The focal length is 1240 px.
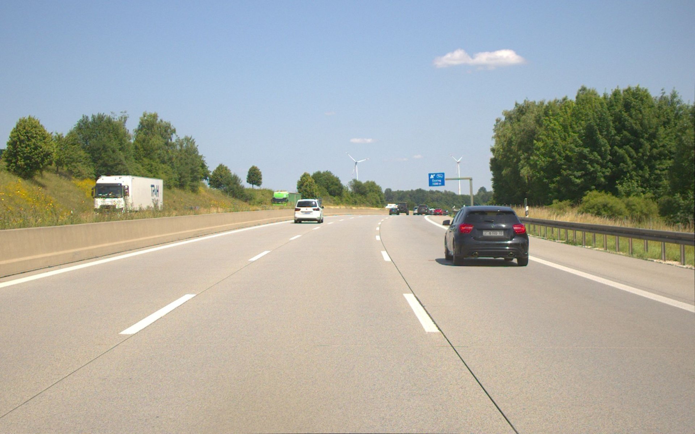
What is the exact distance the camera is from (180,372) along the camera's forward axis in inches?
430

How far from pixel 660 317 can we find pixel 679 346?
10.9ft

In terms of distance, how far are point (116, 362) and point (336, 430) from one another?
3920mm

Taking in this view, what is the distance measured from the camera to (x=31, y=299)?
18415 mm

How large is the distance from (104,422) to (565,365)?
4.87m

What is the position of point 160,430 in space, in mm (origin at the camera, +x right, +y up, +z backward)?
(-1209, -1422, -8119)

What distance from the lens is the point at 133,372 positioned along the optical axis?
11.0 m

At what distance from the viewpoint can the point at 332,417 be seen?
8.78 metres

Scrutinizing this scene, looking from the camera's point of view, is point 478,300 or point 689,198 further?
point 689,198

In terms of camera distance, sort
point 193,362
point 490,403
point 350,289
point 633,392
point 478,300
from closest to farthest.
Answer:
point 490,403, point 633,392, point 193,362, point 478,300, point 350,289

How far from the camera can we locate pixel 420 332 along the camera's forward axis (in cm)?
1438

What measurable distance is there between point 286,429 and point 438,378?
2.67 meters

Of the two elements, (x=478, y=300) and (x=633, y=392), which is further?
(x=478, y=300)

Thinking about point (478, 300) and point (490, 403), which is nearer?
point (490, 403)

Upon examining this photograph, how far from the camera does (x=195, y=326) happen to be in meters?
14.9

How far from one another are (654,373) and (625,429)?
9.24 feet

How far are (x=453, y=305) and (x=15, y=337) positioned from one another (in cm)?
683

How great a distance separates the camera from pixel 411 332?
47.2 feet

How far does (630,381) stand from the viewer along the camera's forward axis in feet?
34.7

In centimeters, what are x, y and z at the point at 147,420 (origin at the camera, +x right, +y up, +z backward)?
(-137, -143, -859)

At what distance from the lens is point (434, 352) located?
1248 cm

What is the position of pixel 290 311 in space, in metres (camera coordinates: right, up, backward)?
(-0.74, -1.34, -16.87)

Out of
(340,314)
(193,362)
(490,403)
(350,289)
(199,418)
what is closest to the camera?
(199,418)
